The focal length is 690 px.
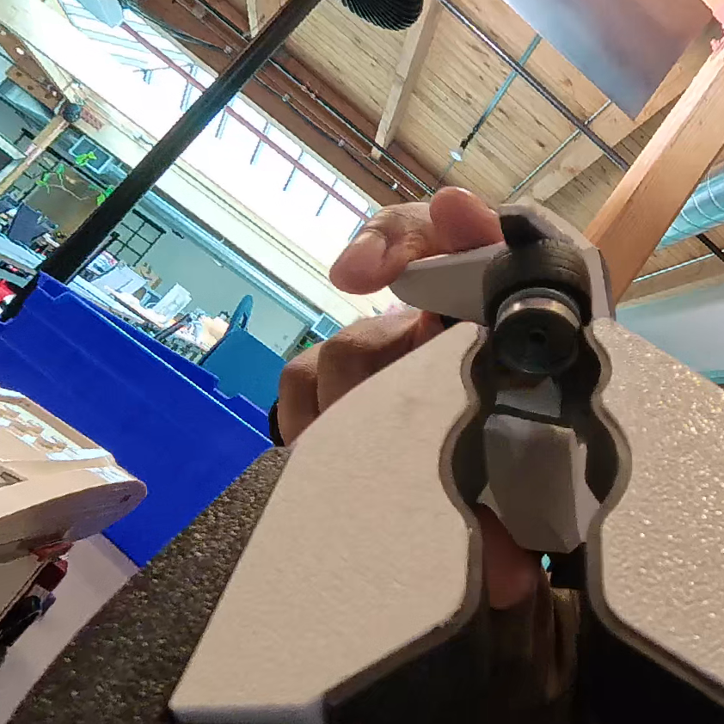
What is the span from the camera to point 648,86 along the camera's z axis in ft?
7.233

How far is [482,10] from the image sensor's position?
4031mm

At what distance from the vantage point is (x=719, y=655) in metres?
0.060

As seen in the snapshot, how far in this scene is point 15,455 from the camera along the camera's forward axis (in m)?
0.211

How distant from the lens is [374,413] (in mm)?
103

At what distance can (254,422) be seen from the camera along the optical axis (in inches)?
27.50

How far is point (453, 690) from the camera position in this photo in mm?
72

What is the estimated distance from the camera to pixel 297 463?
0.313 feet

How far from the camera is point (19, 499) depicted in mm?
192
